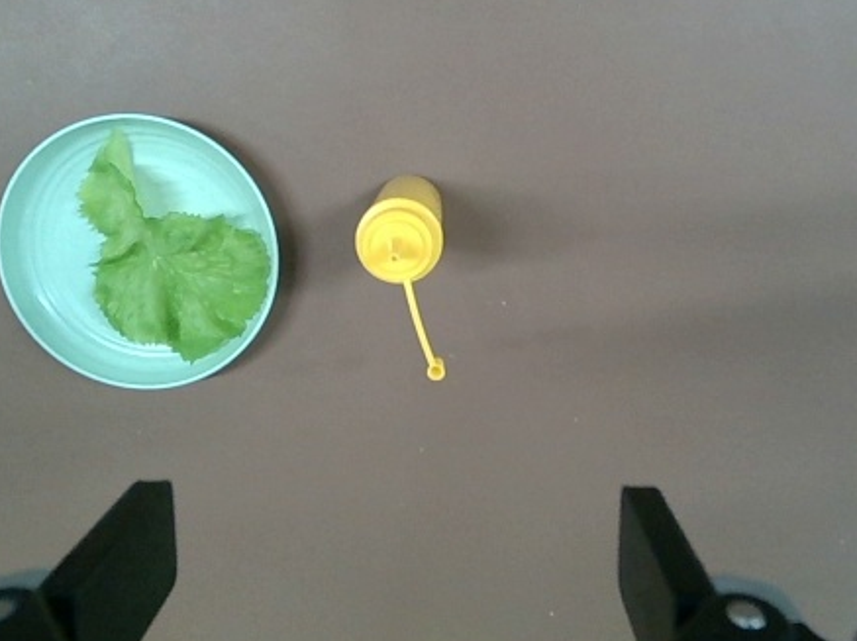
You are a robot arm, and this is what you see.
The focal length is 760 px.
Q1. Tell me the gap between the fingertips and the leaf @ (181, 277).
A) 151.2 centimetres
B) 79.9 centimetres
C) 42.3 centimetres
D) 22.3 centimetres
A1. C

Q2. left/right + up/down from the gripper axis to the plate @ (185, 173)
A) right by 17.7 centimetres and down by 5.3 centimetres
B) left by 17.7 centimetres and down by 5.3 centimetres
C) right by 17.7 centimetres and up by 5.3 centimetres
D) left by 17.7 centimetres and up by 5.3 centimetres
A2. D

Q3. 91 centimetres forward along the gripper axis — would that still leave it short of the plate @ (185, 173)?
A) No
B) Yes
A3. A

